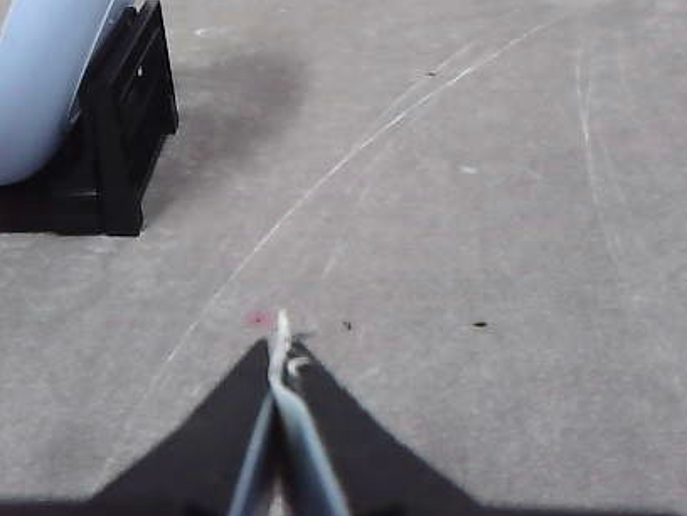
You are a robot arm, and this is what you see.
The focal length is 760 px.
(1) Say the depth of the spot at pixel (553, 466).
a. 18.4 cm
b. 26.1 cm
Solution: b
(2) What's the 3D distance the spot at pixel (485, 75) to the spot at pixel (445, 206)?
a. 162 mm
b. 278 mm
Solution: a
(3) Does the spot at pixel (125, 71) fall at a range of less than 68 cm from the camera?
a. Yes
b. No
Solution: a
